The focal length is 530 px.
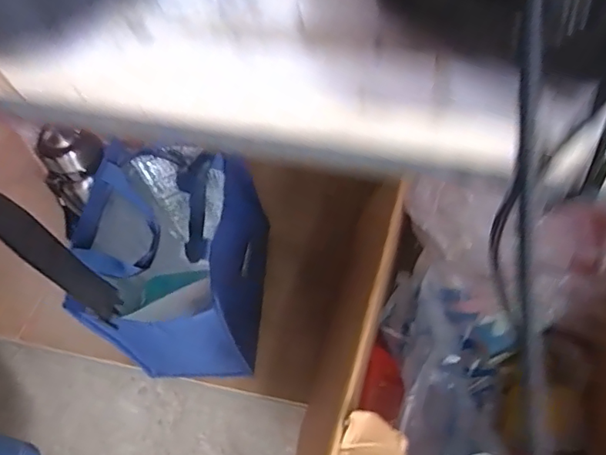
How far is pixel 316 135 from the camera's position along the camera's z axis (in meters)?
0.225

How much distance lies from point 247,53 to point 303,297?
0.645m

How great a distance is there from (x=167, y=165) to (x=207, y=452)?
0.468 metres

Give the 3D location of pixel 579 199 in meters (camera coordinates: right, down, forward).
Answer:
(0.113, -0.012, 0.210)

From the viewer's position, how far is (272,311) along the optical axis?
2.858 ft

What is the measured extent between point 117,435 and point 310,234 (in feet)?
1.533

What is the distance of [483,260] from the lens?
0.611 meters

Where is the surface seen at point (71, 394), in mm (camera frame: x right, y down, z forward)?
(-401, 289, 938)

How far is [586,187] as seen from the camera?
0.205 m

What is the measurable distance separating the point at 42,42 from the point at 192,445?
782mm

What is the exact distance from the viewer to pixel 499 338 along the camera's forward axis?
0.664 meters

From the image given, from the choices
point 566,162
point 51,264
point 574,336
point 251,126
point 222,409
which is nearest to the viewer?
point 566,162

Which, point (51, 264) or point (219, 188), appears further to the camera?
point (219, 188)

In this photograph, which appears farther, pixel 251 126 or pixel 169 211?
pixel 169 211

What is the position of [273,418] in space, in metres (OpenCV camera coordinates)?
(-0.048, 0.316, 0.878)

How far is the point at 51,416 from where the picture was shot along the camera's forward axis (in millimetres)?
918

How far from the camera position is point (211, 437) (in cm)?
88.0

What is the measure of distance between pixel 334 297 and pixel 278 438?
24.9 centimetres

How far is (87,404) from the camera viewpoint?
0.928 metres

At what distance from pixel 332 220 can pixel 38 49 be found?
62.0 centimetres

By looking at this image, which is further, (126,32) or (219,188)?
(219,188)

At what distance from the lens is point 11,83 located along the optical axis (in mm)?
249

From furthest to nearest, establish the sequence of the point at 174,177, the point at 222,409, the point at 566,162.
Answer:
the point at 222,409 > the point at 174,177 > the point at 566,162
